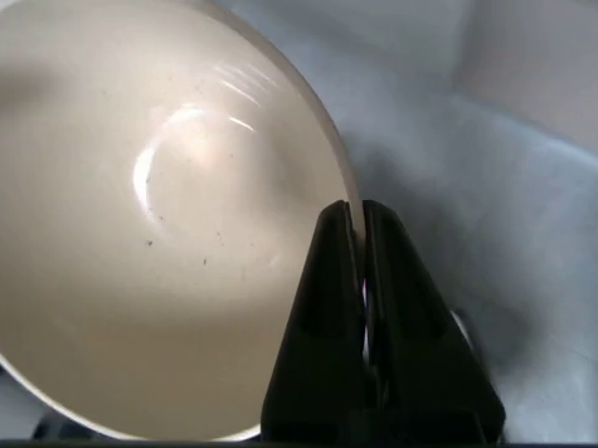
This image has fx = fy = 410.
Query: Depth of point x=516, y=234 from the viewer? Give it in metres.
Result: 0.595
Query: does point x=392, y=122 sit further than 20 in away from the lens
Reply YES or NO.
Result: YES
